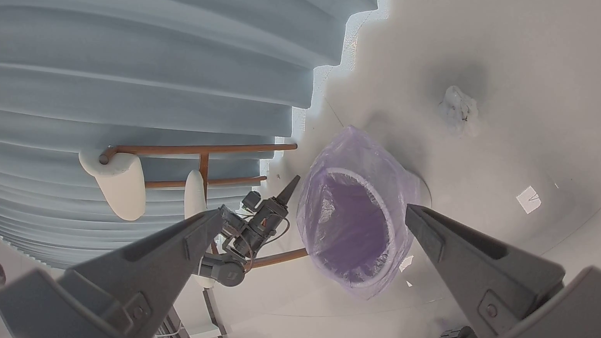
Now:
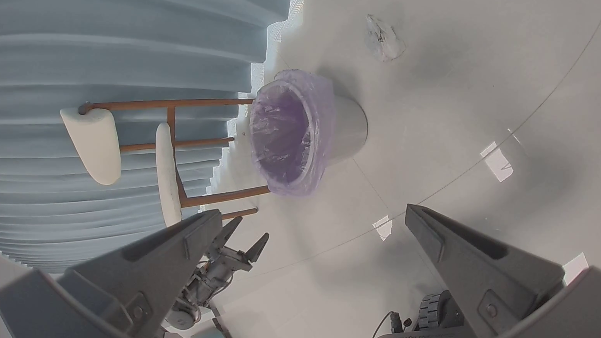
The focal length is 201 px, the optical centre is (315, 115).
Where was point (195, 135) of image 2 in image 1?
[225, 173]
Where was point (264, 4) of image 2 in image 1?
[313, 47]
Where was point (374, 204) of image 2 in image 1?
[426, 284]
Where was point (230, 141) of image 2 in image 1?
[262, 180]
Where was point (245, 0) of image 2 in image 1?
[295, 43]
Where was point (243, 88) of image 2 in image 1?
[282, 132]
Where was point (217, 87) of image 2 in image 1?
[254, 131]
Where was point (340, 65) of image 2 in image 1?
[404, 129]
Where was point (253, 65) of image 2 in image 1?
[295, 109]
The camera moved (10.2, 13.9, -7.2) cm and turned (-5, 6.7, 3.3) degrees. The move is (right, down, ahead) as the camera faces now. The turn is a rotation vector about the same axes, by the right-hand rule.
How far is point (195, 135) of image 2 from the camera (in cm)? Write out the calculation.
Match in image 1: (225, 173)
Lens distortion: too large to triangulate
Estimated depth ≈ 97.3 cm
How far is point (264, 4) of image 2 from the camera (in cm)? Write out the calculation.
Match in image 1: (313, 47)
Lens distortion: too large to triangulate
Estimated depth ≈ 66.4 cm
